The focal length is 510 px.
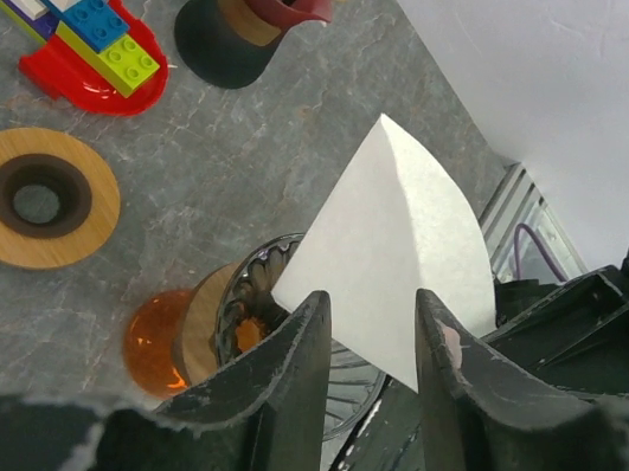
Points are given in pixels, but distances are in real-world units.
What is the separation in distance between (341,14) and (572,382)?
53.9cm

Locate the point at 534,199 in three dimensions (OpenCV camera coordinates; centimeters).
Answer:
(35.3, -5.8, 78.4)

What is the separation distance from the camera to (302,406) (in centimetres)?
9.2

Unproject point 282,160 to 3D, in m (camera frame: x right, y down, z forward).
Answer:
(-0.031, -0.076, 0.528)

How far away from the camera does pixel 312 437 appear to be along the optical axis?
0.340 feet

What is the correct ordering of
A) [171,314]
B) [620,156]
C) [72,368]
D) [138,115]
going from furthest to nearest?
[620,156] > [138,115] > [171,314] > [72,368]

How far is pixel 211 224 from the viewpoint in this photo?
471 millimetres

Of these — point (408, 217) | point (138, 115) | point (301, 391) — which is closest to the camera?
point (301, 391)

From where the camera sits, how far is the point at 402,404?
0.552 m

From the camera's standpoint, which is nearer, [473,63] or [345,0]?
[345,0]

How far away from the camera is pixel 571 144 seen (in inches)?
27.87

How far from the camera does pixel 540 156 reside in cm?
74.9

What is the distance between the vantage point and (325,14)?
427 millimetres

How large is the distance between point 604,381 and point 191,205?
361 millimetres

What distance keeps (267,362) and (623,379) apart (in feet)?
0.551

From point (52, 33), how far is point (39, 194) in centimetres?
12.2

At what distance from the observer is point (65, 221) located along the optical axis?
0.380 metres

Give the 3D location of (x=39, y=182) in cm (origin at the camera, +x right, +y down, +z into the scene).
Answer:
(-19.6, -3.8, 39.5)

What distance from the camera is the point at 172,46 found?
0.482 meters

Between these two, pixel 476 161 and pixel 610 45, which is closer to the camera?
pixel 610 45

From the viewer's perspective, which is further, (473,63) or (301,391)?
(473,63)
